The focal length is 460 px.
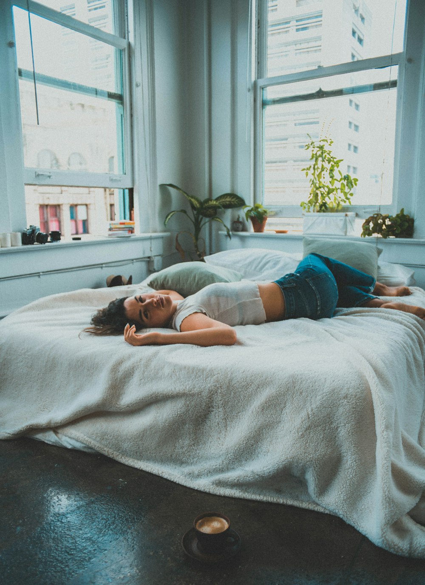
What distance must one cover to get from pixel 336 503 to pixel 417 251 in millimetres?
2403

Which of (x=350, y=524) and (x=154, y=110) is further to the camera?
(x=154, y=110)

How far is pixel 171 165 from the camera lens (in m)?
4.12

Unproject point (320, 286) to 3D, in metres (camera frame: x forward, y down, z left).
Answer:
(2.29, -0.03, -0.53)

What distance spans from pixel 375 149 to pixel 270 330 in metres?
2.21

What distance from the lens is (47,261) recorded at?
9.89ft

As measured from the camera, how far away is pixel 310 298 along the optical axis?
7.39ft

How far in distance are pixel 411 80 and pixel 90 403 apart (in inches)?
122

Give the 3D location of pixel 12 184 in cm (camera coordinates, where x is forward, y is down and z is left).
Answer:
(287, -67, 124)

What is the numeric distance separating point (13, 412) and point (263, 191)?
2.90 m

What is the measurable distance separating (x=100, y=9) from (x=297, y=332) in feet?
9.67

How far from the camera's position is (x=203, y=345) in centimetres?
183

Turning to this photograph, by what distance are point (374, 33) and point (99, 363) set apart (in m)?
3.26

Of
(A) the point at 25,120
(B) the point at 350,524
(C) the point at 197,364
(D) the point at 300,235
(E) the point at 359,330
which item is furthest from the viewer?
(D) the point at 300,235

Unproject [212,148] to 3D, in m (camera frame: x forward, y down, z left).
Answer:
(4.20, -1.31, 0.00)

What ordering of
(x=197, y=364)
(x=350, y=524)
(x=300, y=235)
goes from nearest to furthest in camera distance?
(x=350, y=524), (x=197, y=364), (x=300, y=235)

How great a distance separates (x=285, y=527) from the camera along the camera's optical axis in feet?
4.47

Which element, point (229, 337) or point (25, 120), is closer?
point (229, 337)

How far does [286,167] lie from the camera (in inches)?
158

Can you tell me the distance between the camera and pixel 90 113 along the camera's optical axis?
3.45 metres

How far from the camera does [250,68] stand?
13.0ft

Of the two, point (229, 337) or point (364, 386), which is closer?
point (364, 386)

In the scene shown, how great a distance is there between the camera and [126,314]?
2057 millimetres
